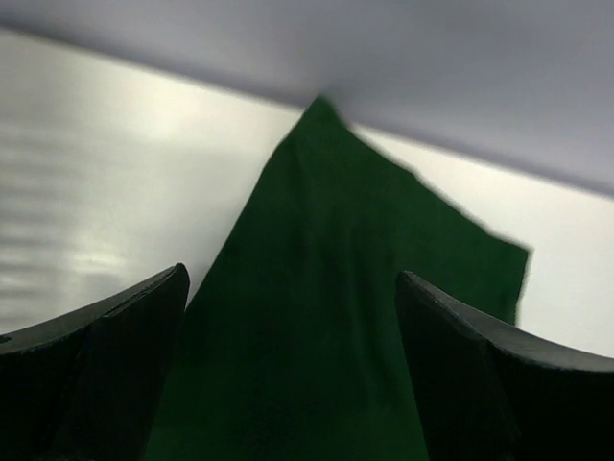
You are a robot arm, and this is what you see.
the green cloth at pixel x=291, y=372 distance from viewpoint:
191 mm
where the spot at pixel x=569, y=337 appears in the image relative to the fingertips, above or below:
below
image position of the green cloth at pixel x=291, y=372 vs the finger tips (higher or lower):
lower
